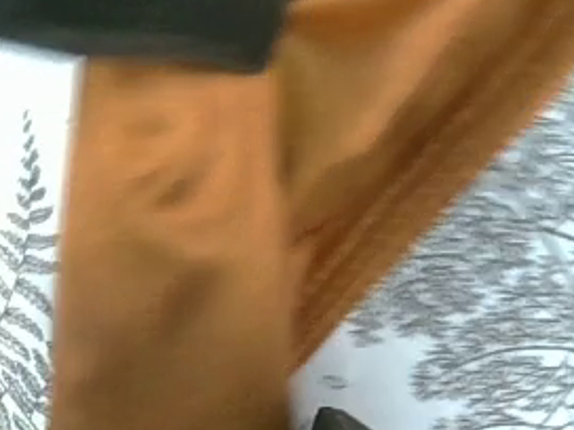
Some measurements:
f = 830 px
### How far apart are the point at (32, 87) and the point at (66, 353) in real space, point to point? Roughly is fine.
6 cm

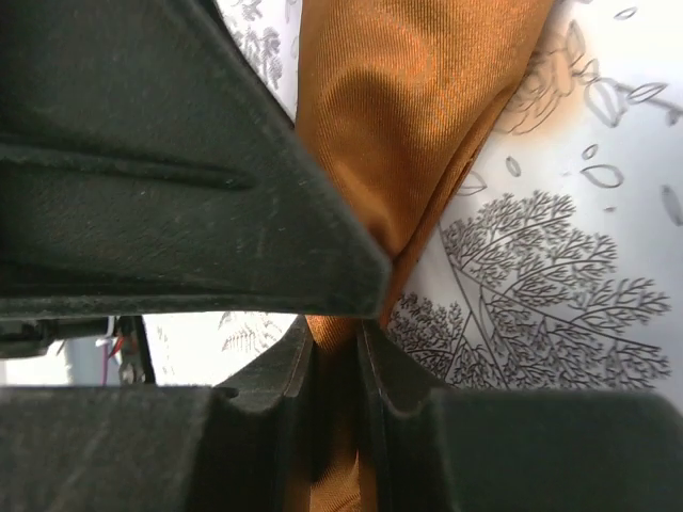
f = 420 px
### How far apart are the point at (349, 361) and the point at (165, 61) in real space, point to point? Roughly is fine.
9 cm

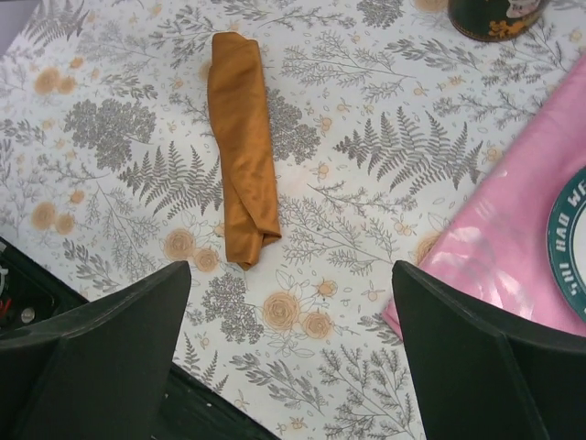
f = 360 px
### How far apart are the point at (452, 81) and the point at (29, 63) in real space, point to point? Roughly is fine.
63 cm

